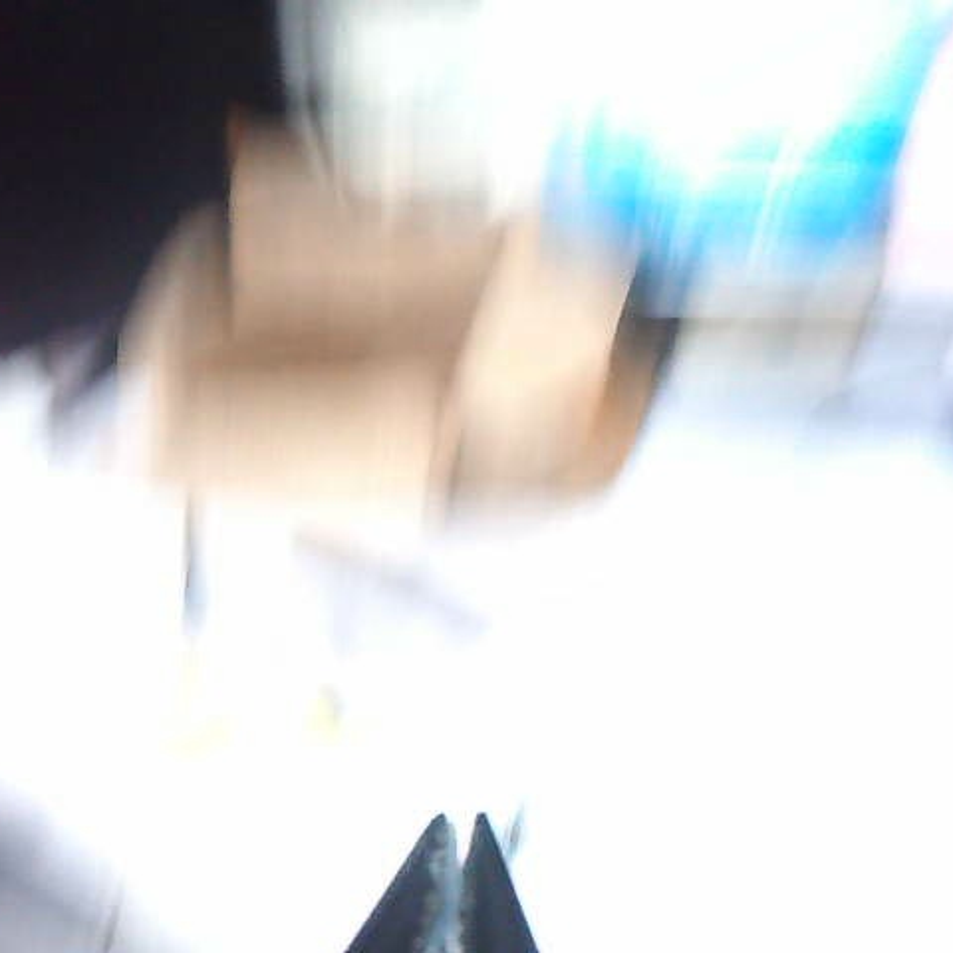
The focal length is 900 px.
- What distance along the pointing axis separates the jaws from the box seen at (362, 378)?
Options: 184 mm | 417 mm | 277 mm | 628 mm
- 277 mm
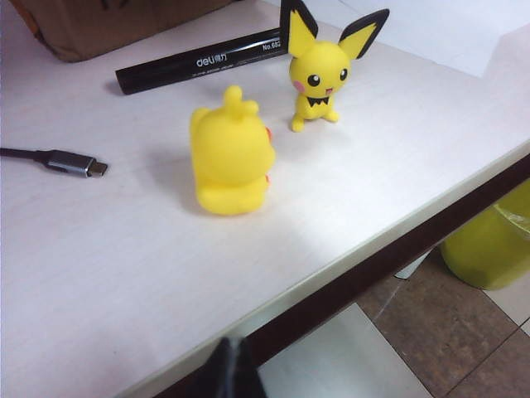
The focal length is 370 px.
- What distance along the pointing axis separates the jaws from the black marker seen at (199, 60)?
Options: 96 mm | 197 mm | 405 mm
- 197 mm
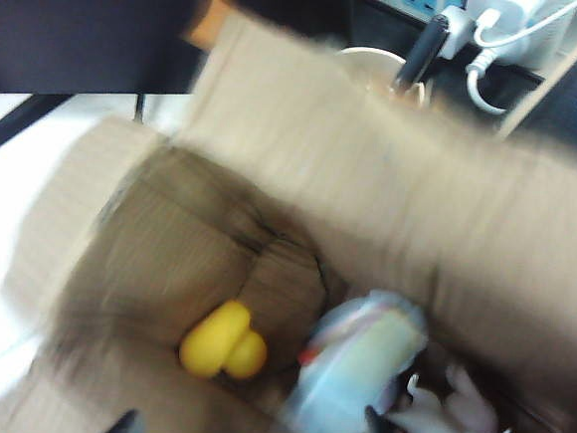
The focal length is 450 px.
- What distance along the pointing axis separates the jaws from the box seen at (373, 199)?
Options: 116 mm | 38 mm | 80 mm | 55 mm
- 80 mm
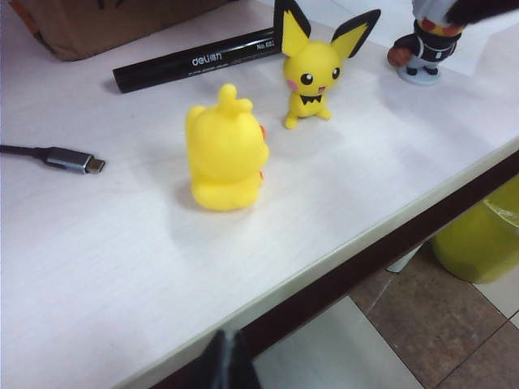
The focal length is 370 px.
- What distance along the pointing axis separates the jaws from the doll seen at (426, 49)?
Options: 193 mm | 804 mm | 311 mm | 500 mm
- 193 mm
